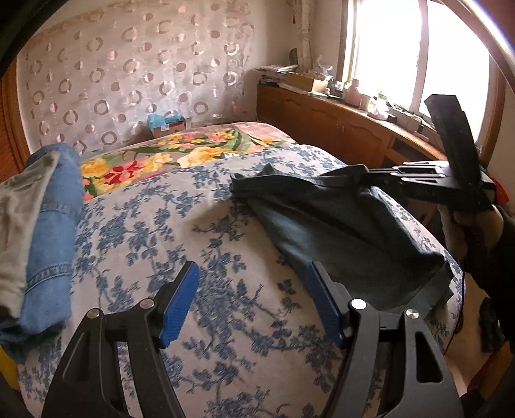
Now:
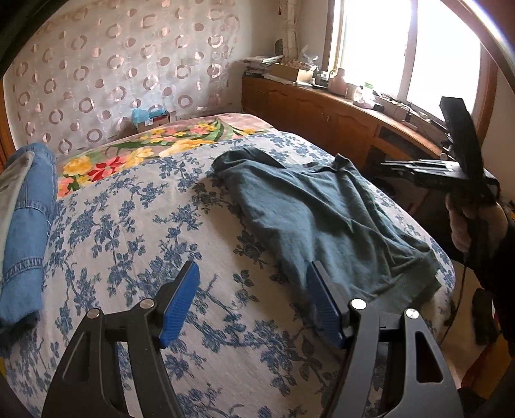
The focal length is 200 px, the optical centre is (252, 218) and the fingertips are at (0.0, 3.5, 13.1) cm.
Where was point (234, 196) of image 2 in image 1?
[267, 208]
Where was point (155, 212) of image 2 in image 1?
[193, 221]
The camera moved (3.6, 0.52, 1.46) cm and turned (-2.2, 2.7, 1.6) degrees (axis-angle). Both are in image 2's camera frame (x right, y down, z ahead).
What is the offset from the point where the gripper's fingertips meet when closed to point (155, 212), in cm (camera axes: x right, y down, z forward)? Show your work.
Match in image 1: (193, 221)
Lens distortion: too large to triangulate
Depth ~ 23.5 cm
Right of the camera ~ -12.5 cm
Down from the camera ~ -0.7 cm
From the fingertips = (right, down, depth) - fingertips = (-12.5, -0.7, 23.5) - (0.0, 3.5, 13.1) = (-12.5, -4.2, 10.4) cm
If I closed now, would that point be between the fingertips? no
